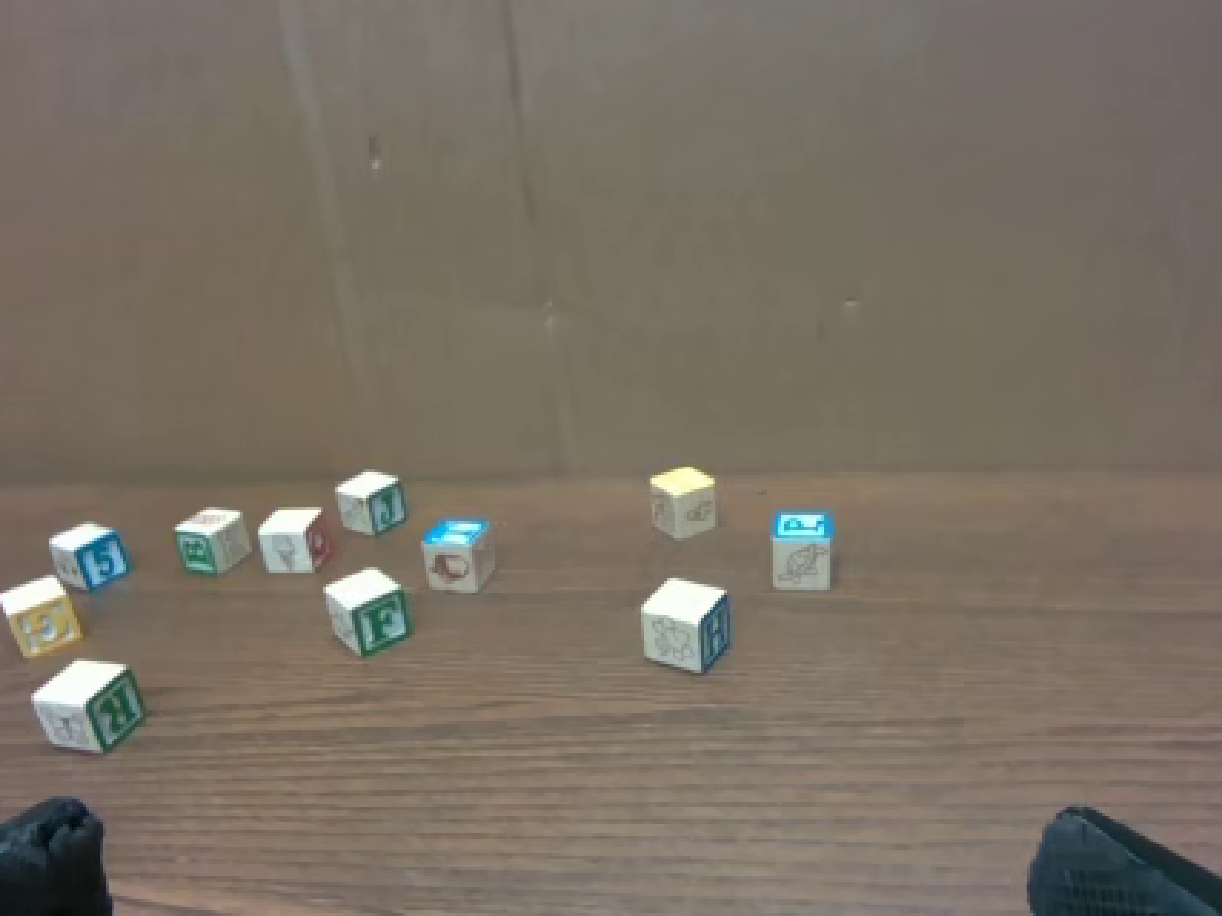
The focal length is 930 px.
- If the green-faced cube at column 87, row 702 tows the top cube at column 685, row 496 behind it, which way is the pair heading in the image, right or left?
- Left
- Passing an item from the spot of the green-faced cube at column 87, row 702 to the spot of the top cube at column 685, row 496, which image direction does it move: left or right?
- Right
